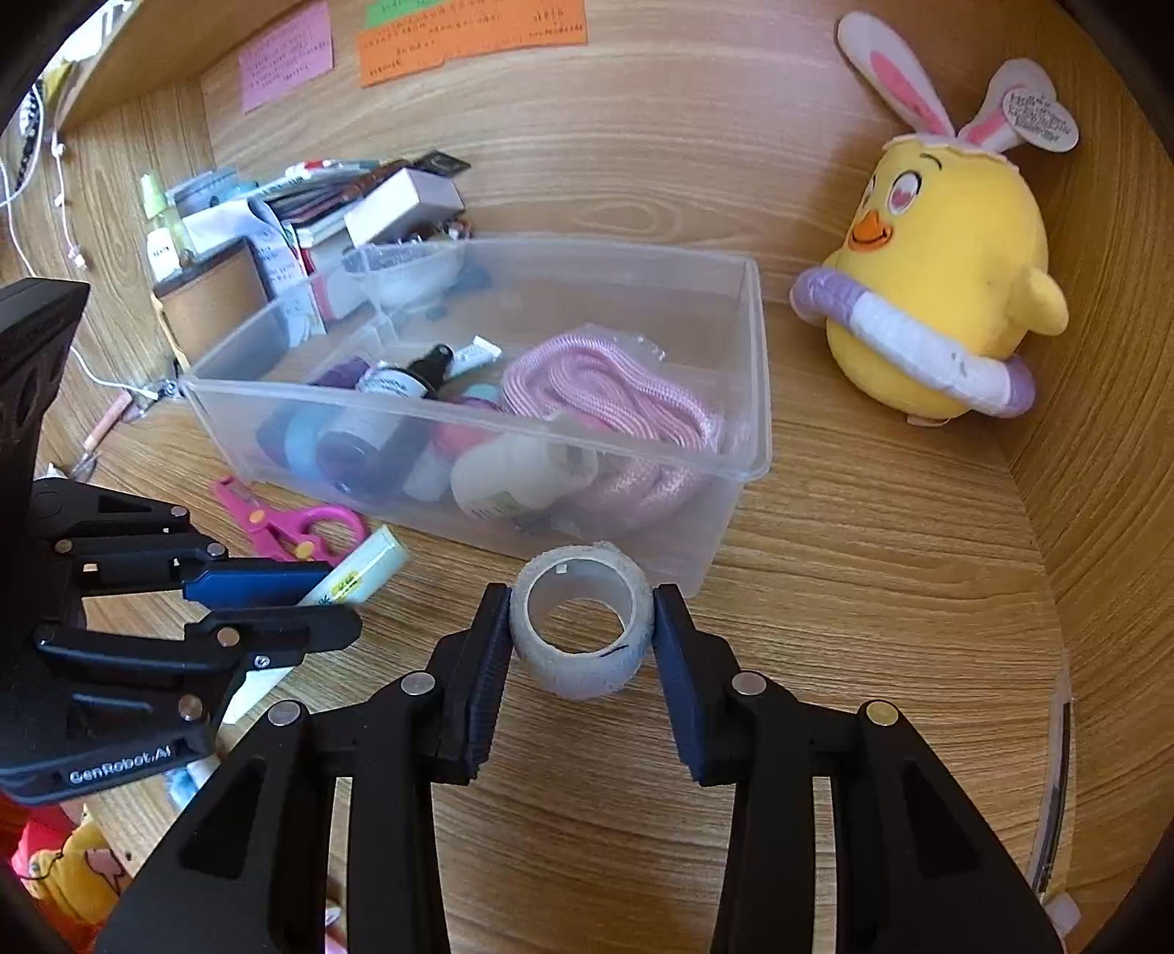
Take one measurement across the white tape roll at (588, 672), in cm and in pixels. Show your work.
Actual size ≈ 4.1 cm
Edges: (575, 545), (590, 699)
Apparent size = √((590 − 575)² + (699 − 545)²) = 155 px
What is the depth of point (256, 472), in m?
0.206
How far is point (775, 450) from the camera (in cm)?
21.3
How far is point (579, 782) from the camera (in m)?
0.118
